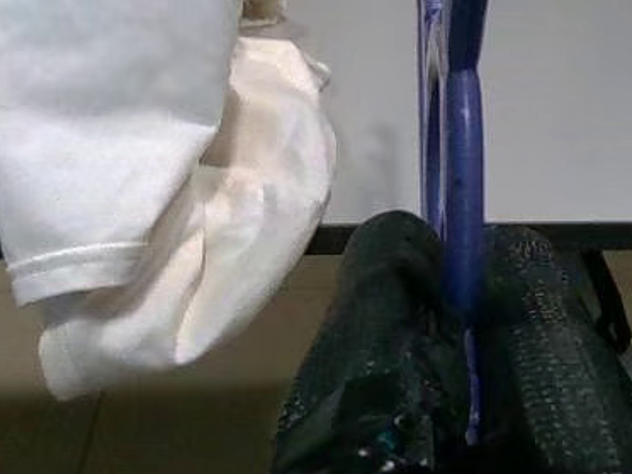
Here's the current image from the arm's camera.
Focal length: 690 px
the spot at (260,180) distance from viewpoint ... 0.27 meters
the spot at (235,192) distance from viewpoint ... 0.27 meters
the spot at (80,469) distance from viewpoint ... 1.01 meters
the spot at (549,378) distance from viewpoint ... 0.06 meters
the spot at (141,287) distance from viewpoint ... 0.24 meters
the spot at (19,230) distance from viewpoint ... 0.24 meters
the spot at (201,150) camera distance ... 0.27 meters
